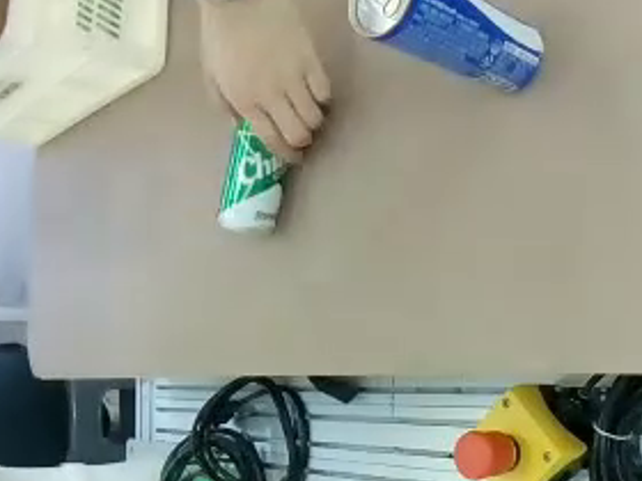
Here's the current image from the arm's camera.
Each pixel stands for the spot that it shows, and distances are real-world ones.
Point (173, 10) from point (345, 363), distance?
47.7 cm.
depth of point (230, 124) relative to point (345, 363), how much more
15.2 cm.
Check: point (173, 10) nearer than 70 cm to camera? (yes/no)
No.
Along the viewing direction, how far away is point (528, 150)?
55.3 cm.
How far does the camera sit from point (395, 337)?
62.2 cm.
Is the camera closer to point (517, 211) than to point (283, 335)? (yes/no)
Yes.
